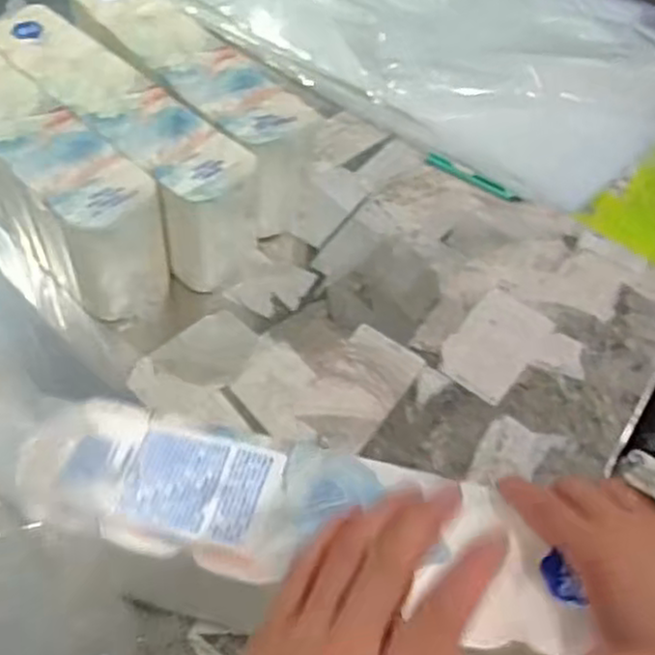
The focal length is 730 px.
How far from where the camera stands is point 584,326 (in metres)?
0.760

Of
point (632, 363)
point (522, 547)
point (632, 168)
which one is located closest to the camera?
point (522, 547)

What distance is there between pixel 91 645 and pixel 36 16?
25.88 inches

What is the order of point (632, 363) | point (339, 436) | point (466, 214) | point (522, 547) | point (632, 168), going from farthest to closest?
point (632, 168) → point (466, 214) → point (632, 363) → point (339, 436) → point (522, 547)

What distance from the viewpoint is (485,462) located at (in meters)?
0.663

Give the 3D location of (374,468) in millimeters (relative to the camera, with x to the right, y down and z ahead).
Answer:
(29, 86, 458)

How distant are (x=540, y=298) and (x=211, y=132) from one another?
0.385m

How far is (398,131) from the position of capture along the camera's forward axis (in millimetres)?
950

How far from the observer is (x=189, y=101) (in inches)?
29.03

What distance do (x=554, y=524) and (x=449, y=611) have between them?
0.152 metres

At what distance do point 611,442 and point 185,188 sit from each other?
45.2 centimetres

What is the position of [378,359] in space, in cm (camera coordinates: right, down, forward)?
(4.9, 3.1, 71.4)

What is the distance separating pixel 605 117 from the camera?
958mm

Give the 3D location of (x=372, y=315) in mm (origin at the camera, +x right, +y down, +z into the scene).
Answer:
(46, -13, 750)

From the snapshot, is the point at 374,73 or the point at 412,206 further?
the point at 374,73

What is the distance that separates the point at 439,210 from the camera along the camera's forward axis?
84.2cm

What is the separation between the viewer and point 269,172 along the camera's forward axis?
0.742 metres

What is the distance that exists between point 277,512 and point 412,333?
1.097 ft

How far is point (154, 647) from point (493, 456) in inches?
12.73

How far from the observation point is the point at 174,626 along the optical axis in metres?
0.553

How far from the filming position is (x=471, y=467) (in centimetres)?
66.0

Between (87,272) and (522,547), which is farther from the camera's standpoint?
(87,272)

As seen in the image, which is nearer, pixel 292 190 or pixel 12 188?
pixel 12 188
